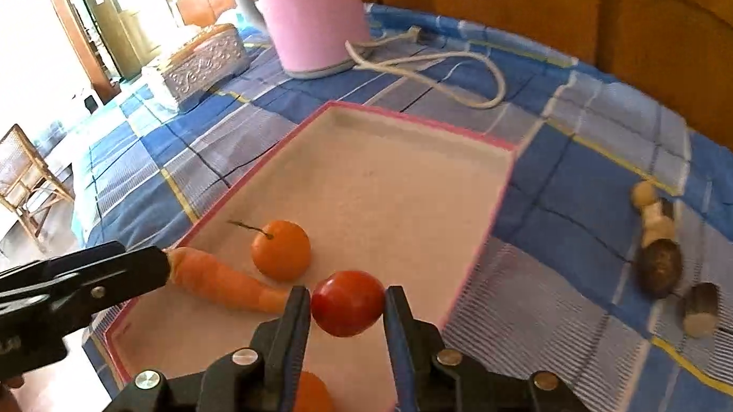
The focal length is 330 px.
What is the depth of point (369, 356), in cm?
17.9
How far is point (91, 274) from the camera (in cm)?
9.5
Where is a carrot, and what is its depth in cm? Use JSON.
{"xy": [225, 279], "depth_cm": 20.0}
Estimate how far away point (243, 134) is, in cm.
37.7
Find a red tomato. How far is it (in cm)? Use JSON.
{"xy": [348, 302], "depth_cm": 11.4}
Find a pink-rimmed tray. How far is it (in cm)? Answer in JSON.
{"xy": [423, 209], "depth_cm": 24.2}
